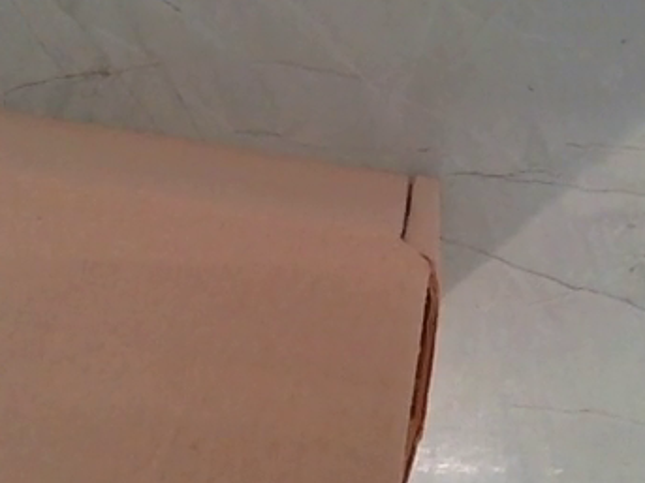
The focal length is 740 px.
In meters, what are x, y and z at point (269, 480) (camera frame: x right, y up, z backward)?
(-0.006, -0.025, -0.077)

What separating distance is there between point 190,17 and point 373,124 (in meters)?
0.05

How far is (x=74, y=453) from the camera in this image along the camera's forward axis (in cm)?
8.0

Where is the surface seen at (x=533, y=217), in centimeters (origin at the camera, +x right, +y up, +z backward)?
(5.2, 0.6, -18.0)

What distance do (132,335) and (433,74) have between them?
113 millimetres

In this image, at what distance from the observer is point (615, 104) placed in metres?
0.17

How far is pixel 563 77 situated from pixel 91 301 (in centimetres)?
12.6

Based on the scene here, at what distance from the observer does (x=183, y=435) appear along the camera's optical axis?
0.266 ft

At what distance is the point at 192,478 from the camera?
7.8 cm

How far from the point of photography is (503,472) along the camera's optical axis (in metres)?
0.19

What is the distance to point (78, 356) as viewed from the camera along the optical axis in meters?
0.09

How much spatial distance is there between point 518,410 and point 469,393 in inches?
0.54

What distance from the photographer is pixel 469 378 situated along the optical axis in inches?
7.47

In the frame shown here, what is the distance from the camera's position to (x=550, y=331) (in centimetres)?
18.5

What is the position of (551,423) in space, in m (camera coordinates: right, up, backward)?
(0.061, -0.048, -0.189)

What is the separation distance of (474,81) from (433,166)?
2.2cm

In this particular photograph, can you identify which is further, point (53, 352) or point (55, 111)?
point (55, 111)

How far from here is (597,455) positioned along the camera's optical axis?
0.19 m

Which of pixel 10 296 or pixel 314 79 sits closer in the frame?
pixel 10 296

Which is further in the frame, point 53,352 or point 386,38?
point 386,38
